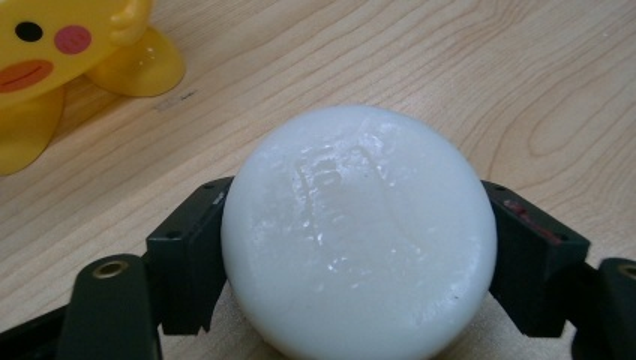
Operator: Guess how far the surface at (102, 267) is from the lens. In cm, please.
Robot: Close to 6.3 cm.
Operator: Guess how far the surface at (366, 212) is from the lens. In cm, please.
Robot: Close to 6.6 cm.
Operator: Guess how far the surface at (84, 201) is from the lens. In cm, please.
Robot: Close to 11.8 cm.
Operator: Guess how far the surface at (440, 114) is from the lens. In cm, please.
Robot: Close to 12.5 cm.
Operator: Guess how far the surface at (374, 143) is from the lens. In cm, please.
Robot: Close to 7.2 cm.
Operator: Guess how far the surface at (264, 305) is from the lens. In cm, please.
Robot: Close to 6.1 cm.
